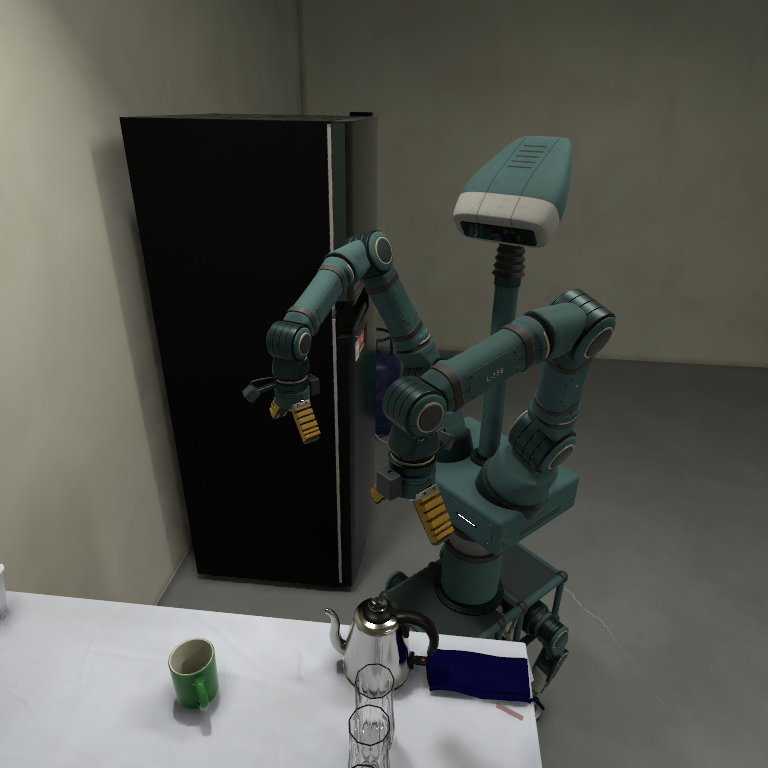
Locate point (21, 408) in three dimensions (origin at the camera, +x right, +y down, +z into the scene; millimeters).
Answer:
(-901, 61, 1423)

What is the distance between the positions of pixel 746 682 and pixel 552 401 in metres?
1.602

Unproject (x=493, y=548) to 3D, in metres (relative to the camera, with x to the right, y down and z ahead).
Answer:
(0.244, 0.366, 1.275)

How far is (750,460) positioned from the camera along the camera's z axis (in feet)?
10.383

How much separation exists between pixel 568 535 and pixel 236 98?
2.549m

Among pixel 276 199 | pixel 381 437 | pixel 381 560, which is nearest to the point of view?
pixel 276 199

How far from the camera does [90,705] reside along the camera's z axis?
3.430 feet

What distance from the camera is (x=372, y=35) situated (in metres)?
3.639

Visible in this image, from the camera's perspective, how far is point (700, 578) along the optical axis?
2.366 meters

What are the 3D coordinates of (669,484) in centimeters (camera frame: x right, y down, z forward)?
(147.2, 51.8, 295.3)

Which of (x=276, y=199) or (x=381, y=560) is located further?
(x=381, y=560)

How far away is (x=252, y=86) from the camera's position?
2910 mm

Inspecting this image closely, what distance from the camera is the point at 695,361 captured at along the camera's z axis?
4.343m

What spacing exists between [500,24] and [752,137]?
176.1 cm

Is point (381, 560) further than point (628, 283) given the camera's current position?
No

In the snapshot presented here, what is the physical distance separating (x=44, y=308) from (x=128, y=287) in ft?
1.349

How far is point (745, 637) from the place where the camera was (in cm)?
210.5

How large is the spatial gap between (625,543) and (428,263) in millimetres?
2443

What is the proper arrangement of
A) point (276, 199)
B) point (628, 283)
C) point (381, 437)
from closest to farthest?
1. point (276, 199)
2. point (381, 437)
3. point (628, 283)

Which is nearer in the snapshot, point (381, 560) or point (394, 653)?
point (394, 653)

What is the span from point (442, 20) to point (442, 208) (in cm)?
113.3

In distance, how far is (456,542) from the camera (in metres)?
1.513

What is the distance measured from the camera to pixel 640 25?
11.363ft
